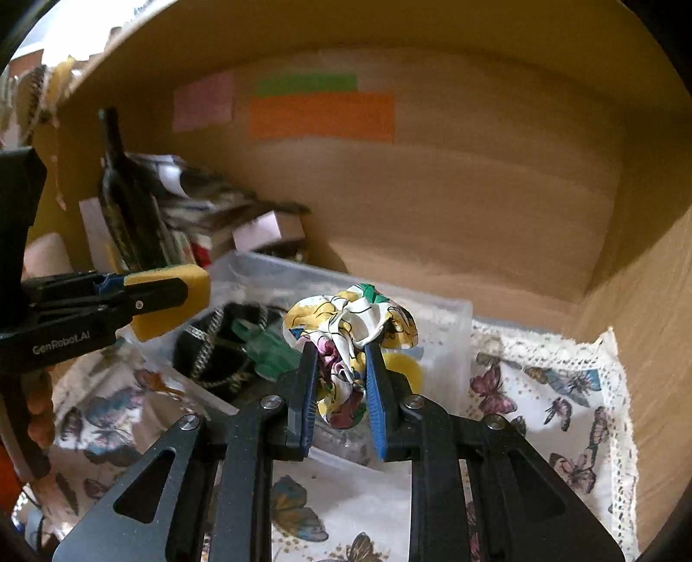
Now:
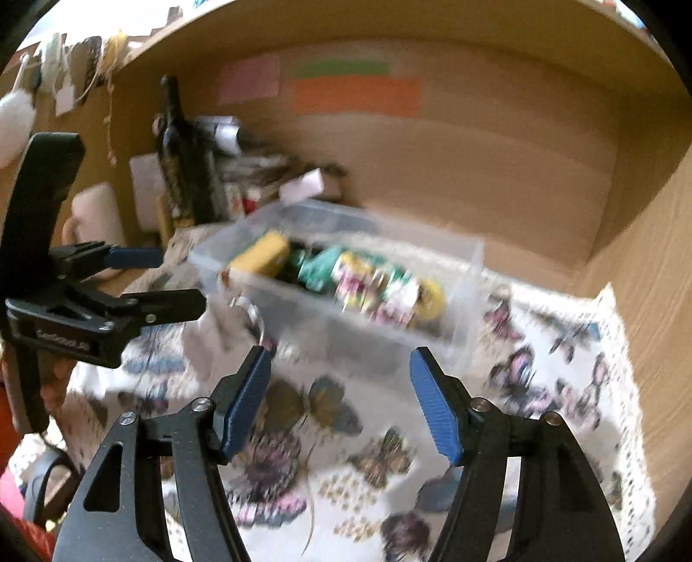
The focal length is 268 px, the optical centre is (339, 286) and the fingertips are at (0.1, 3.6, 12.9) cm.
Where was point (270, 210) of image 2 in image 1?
[224, 261]
